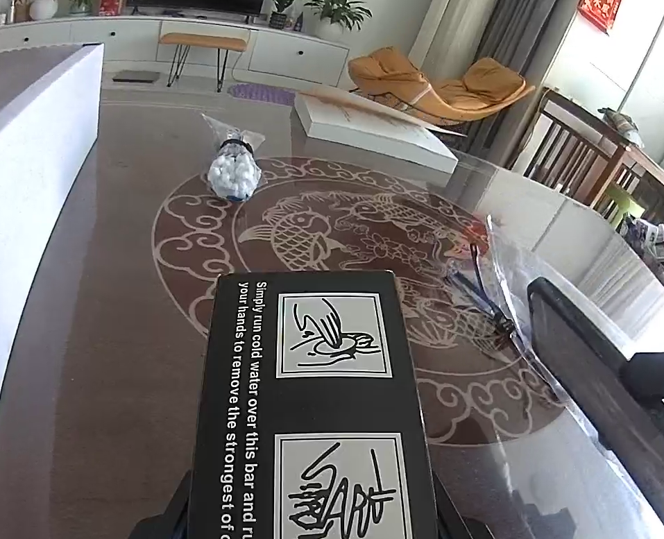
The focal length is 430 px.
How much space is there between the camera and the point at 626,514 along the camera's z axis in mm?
206

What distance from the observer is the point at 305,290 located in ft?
0.428

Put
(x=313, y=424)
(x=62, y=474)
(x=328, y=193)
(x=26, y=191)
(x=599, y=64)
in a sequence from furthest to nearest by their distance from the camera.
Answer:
(x=599, y=64) > (x=328, y=193) > (x=26, y=191) > (x=62, y=474) > (x=313, y=424)

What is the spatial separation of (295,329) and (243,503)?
0.051 m

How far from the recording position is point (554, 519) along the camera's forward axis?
188 millimetres

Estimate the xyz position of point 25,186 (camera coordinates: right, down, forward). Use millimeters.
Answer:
(-156, -54, 180)

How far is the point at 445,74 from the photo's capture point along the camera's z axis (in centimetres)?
259.9

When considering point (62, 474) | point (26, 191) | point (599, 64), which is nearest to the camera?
point (62, 474)

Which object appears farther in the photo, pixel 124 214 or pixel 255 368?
pixel 124 214

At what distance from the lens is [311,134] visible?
19.98 inches

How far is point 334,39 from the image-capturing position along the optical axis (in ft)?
8.696

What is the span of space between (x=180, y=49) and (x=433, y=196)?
8.273 ft

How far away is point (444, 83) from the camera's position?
7.779 feet

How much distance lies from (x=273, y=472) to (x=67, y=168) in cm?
29.1

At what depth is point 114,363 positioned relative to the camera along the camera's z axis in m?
0.185

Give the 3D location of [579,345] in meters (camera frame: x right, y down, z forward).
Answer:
(0.103, 0.026, 0.155)

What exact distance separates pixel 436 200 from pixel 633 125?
2.451 metres

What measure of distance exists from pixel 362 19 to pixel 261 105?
2547mm

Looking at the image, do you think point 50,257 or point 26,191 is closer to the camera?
point 26,191

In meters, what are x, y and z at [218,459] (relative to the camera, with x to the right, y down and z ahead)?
(-0.026, 0.043, 0.089)

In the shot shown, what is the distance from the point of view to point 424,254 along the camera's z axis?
0.361 metres

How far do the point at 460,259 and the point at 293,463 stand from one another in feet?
1.045

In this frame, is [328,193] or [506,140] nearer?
[328,193]
